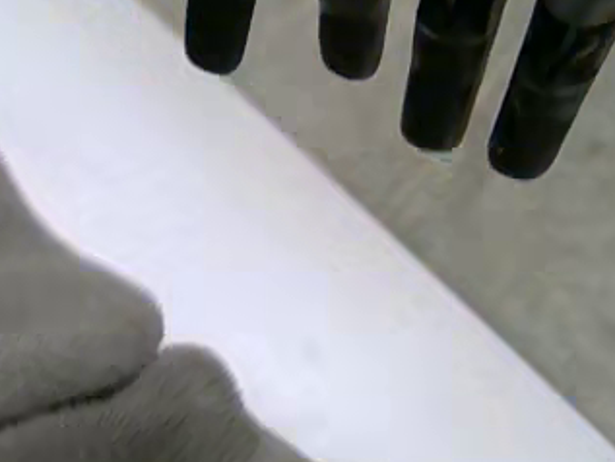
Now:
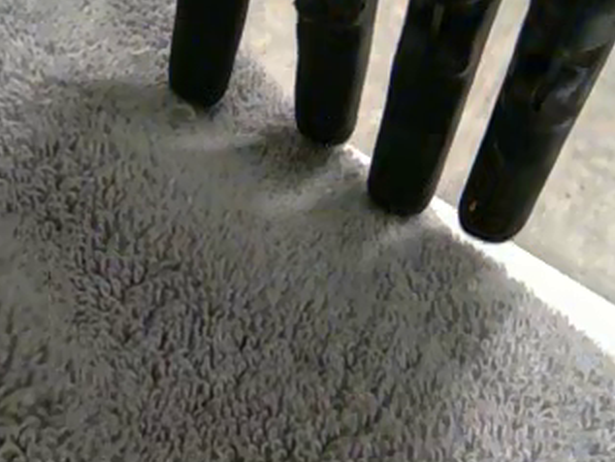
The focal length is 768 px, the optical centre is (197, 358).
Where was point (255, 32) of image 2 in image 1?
[251, 40]
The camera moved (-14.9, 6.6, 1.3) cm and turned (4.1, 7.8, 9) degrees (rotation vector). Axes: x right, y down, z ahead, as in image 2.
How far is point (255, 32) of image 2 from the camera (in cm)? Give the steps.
Match in image 1: (251, 40)
Lens distortion: small
Corrected for the turn = (251, 40) rotated by (-4.1, -7.8, -9) degrees = (102, 105)
Parallax in x = 102 - 255 = -153 px
Pixels from centre = 102 - 197 = -95 px
Depth = (focal length × move right - pixels from centre × move ahead) / parallax = (768 × (-14.9) - (-95) × 1.3) / (-153) = (-11443.2 - (-123.5)) / (-153) = -11319.7 / (-153) = 74.0 cm
